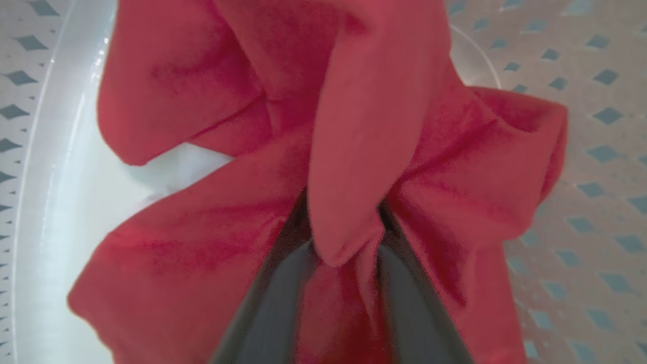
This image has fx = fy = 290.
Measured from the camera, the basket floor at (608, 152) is 9.3 centimeters away.
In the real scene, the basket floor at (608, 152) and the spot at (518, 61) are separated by 4.9 centimeters, point to point.
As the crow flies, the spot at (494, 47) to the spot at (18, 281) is 21.2 centimeters.
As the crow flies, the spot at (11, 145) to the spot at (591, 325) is 20.3 centimeters.
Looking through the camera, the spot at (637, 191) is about 8.6 centimeters away.
